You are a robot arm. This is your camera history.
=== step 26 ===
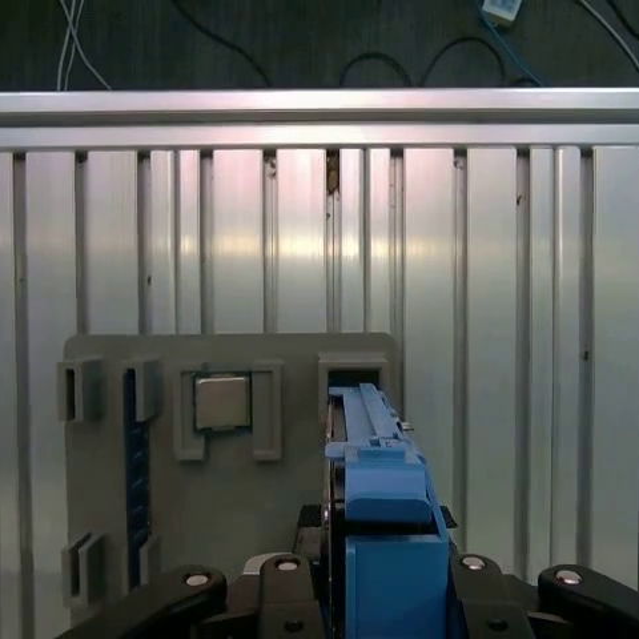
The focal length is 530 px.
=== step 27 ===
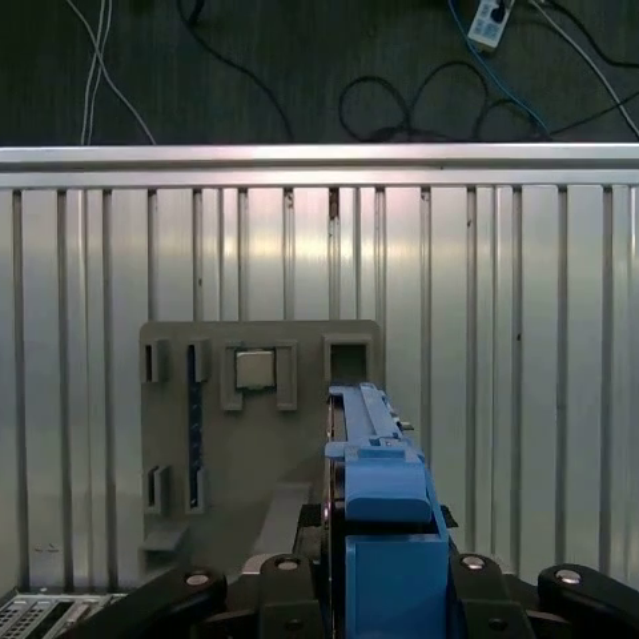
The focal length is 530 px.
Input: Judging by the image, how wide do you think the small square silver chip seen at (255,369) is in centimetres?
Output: 3.1
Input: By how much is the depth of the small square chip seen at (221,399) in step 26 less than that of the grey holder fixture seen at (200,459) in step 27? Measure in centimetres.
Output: 13.5
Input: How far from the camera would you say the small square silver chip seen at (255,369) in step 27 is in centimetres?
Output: 44.8
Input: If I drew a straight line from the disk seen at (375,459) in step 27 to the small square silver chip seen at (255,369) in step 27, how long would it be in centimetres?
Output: 32.8
